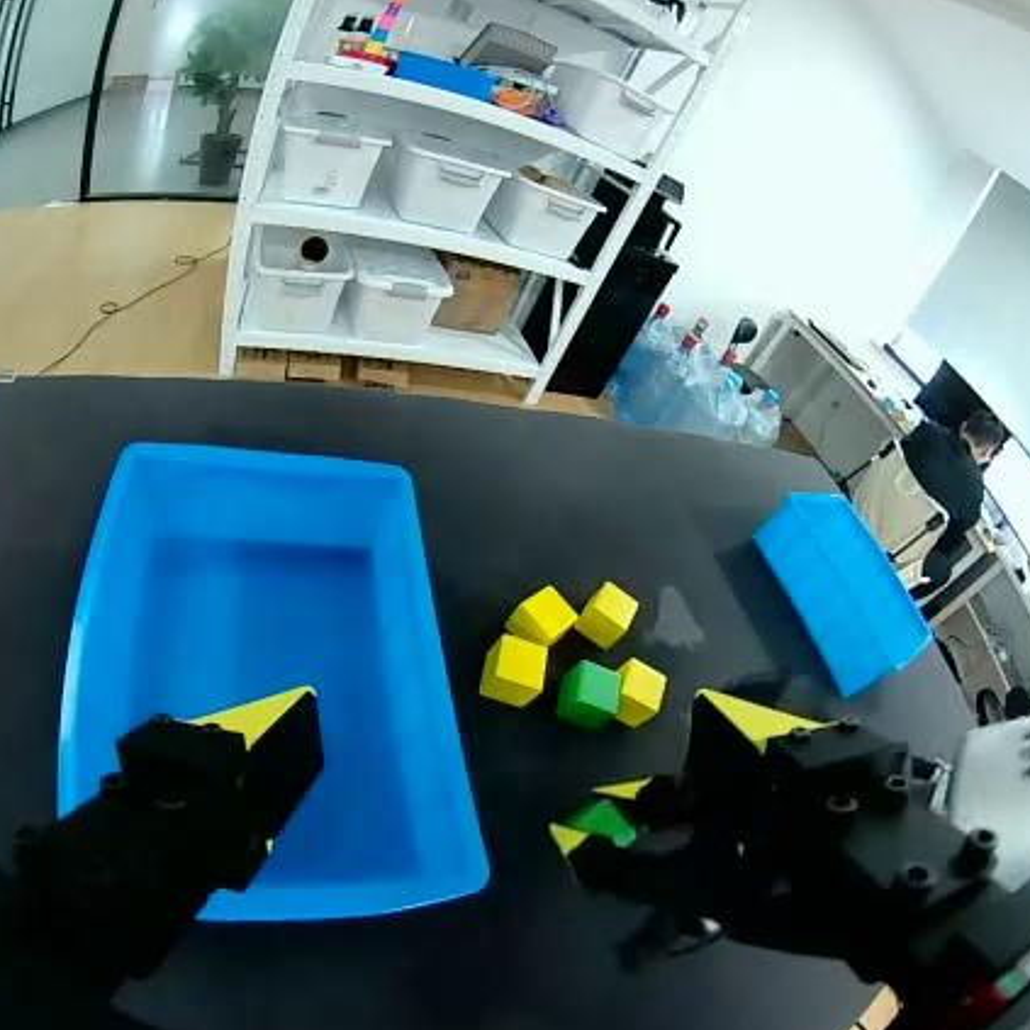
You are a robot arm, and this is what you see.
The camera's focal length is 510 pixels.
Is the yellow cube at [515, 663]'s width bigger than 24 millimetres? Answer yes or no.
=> yes
